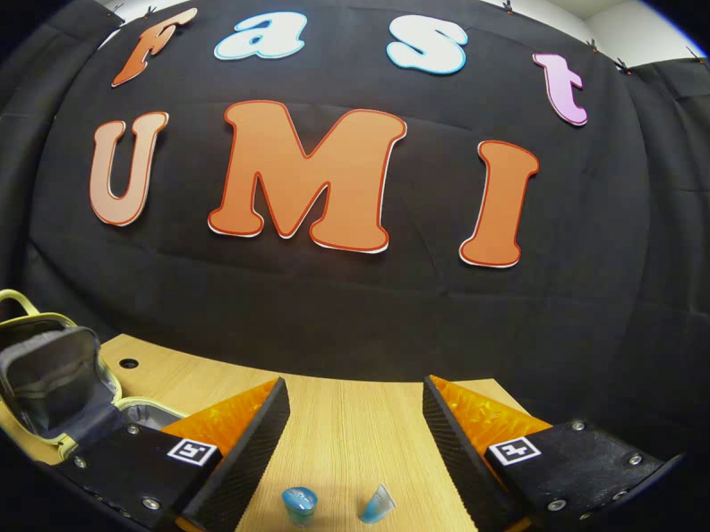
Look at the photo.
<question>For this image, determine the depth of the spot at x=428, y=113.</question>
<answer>0.474m</answer>
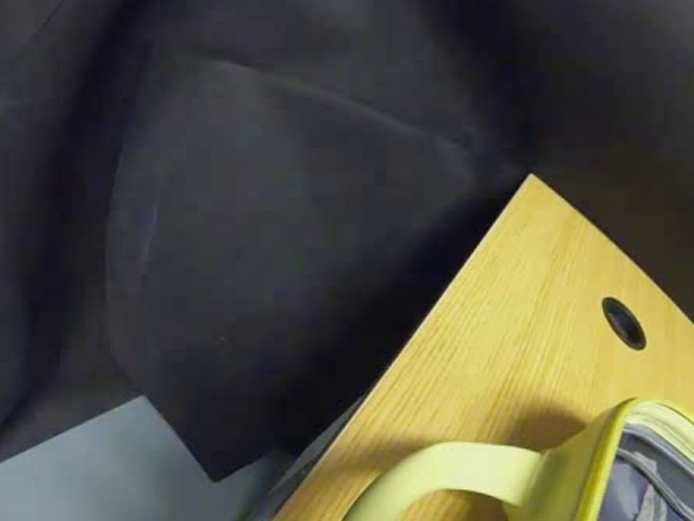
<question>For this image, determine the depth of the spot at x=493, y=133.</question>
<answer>0.535m</answer>
